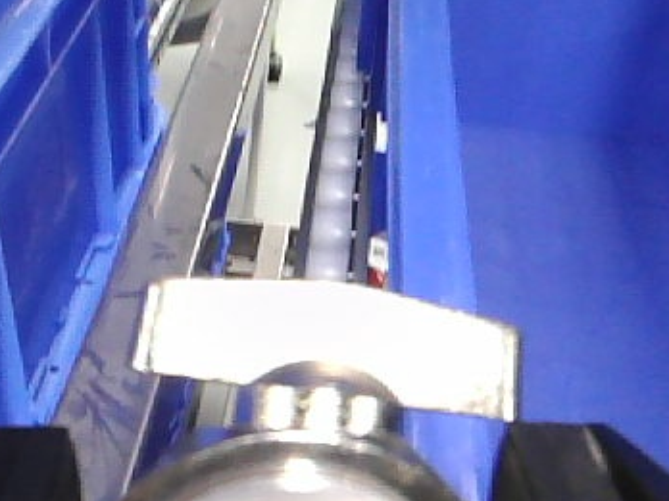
Prompt: what is distance of the steel rail near (227, 95) to the camera
A. 21.9 in
B. 31.7 in
Response: A

Prompt: what is distance of pixel (550, 139) to the camera
A. 21.6 in
B. 42.0 in
C. 5.7 in
D. 11.1 in
Response: A

Prompt: what is distance of pixel (323, 175) to the camera
A. 21.4 in
B. 14.8 in
Response: A

Prompt: what is distance of pixel (54, 288) to the camera
A. 10.3 in
B. 15.9 in
C. 24.6 in
Response: B

Prompt: what is distance of pixel (489, 70) to the camera
A. 14.5 in
B. 20.8 in
Response: B

Prompt: what is distance of pixel (612, 95) to the camera
A. 35.0 in
B. 21.0 in
Response: B

